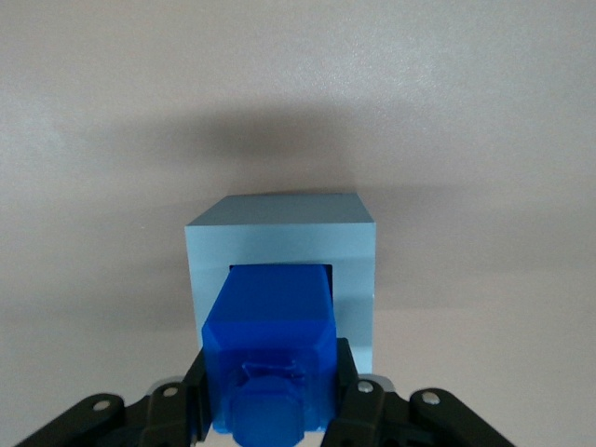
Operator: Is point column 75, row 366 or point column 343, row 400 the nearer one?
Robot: Point column 343, row 400.
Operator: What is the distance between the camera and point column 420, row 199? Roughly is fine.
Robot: 243 millimetres.
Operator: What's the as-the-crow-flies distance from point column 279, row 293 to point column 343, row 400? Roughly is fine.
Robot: 47 millimetres.
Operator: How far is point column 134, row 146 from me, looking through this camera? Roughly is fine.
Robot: 239 millimetres.
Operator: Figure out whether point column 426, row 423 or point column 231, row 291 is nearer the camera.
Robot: Point column 426, row 423.
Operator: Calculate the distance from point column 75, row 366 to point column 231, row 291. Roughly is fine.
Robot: 235 millimetres.
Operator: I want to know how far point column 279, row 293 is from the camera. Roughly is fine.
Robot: 143 millimetres.
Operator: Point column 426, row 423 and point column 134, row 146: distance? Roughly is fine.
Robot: 230 millimetres.
